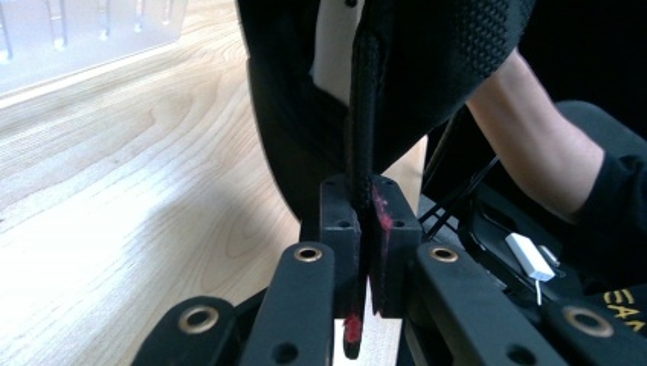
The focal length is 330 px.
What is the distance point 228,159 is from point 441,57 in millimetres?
231

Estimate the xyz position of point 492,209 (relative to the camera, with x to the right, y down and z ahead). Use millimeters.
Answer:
(506, 79, 992)

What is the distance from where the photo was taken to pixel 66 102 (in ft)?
0.802

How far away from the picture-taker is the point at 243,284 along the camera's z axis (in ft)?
0.724

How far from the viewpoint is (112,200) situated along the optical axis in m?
0.214

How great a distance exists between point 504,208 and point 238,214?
1.009 meters

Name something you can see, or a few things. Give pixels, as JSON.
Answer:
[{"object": "narrow stitched band", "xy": [363, 98]}]

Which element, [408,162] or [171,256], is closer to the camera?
[171,256]

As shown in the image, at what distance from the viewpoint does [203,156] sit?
27.8 cm

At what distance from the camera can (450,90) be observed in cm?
11.4

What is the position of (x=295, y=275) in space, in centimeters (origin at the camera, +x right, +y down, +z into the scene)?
(-0.6, 1.8, 6.5)

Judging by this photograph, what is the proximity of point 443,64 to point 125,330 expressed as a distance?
0.633ft

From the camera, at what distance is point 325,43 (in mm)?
107

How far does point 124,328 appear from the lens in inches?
6.76

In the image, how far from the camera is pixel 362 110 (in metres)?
0.086

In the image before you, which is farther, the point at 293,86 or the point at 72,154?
the point at 72,154

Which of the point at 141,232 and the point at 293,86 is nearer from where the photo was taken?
the point at 293,86

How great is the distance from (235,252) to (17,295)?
114 millimetres
